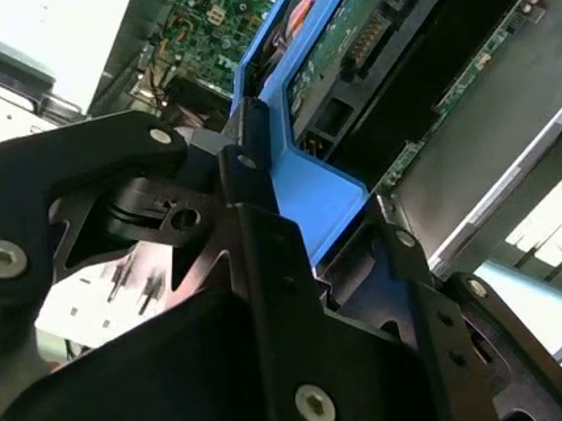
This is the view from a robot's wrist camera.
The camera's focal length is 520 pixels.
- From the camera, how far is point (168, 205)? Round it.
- Point (168, 205) sits about 11cm away.
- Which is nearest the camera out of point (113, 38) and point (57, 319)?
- Point (113, 38) sits closer.
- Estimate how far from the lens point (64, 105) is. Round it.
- It's roughly 29cm from the lens.
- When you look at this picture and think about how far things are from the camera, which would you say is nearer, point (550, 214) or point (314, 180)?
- Pretty sure it's point (314, 180).
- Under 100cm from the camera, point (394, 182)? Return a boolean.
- True
